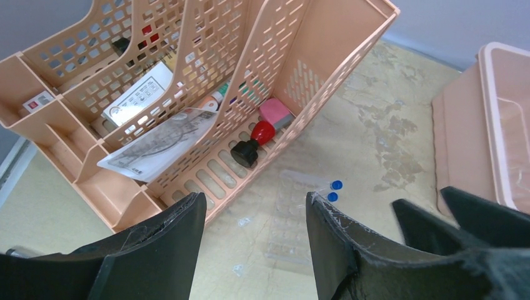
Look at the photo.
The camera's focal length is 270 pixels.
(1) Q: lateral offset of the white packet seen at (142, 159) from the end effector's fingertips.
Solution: 0.141 m to the left to line up with the white packet seen at (142, 159).
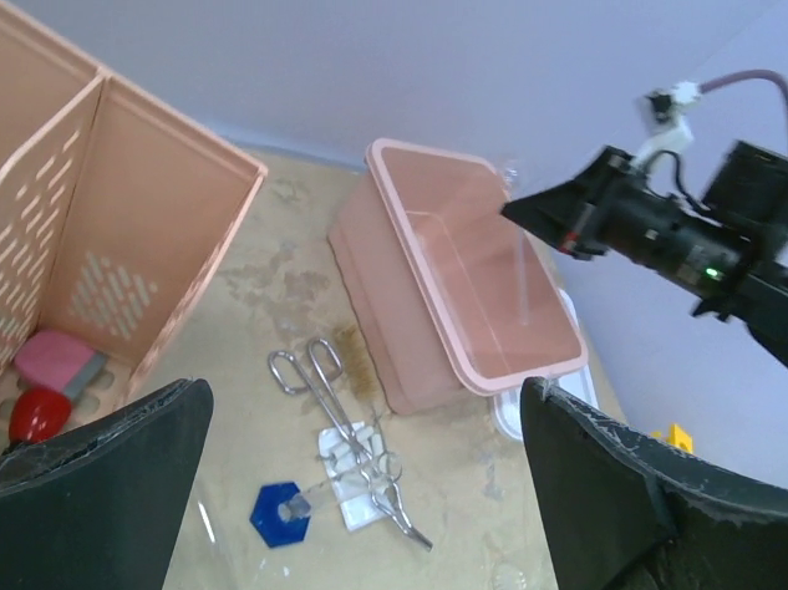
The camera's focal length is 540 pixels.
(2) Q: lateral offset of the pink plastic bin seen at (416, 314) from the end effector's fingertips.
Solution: 0.034 m to the right to line up with the pink plastic bin seen at (416, 314).
